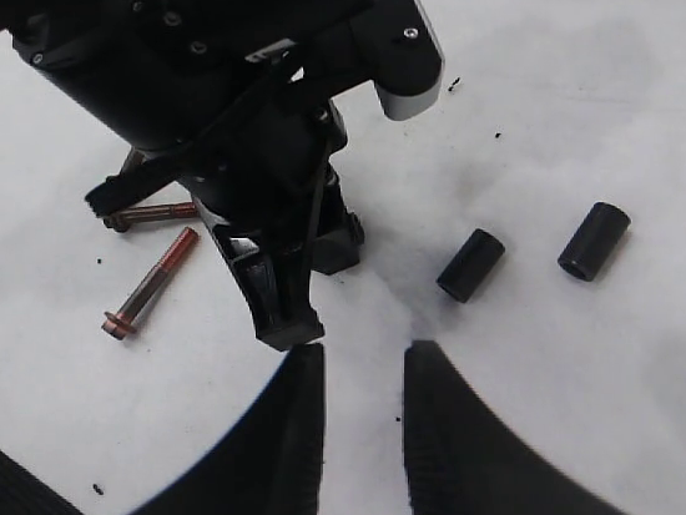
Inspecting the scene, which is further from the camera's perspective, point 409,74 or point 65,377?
point 65,377

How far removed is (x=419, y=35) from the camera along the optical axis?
20.2 centimetres

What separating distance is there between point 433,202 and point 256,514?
27.1cm

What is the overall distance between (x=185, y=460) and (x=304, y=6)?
24.8cm

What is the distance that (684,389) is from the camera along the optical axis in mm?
256

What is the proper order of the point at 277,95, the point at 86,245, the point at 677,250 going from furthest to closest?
1. the point at 86,245
2. the point at 677,250
3. the point at 277,95

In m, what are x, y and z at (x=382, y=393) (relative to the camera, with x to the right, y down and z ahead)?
(0.019, 0.065, 0.300)

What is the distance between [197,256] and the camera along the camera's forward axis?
36.7 cm

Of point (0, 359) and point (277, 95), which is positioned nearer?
point (277, 95)

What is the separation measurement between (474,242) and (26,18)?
0.688ft

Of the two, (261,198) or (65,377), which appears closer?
(261,198)

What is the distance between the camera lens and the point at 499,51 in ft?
1.131

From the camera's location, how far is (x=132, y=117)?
0.598 ft

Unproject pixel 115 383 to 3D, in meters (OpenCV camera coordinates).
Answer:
(-0.127, 0.070, 0.354)

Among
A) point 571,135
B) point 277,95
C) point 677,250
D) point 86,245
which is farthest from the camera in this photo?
point 86,245

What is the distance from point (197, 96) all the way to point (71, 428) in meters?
0.246

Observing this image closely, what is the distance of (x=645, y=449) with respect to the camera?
25.4 centimetres

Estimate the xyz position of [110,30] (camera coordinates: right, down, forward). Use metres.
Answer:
(-0.061, -0.059, 0.159)

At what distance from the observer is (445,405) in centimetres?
9.1

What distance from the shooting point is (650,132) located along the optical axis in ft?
0.976

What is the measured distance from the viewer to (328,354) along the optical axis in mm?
316

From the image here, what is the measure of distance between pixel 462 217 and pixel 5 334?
292 mm

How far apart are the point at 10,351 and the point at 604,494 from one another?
34.0 cm
